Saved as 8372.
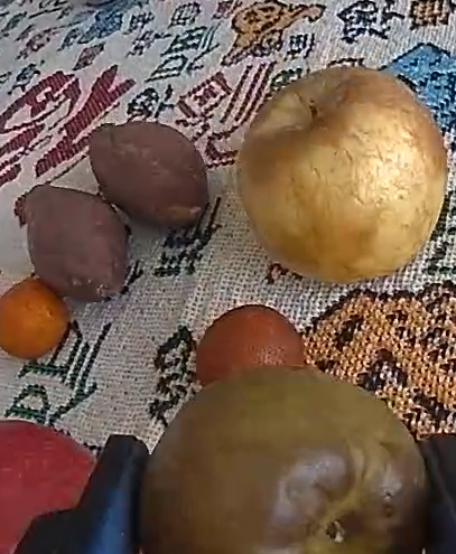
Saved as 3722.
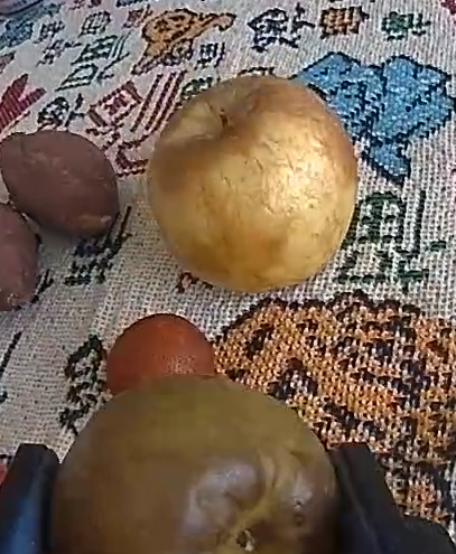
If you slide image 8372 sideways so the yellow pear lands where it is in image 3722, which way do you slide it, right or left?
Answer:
left
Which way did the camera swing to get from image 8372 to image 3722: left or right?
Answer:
right
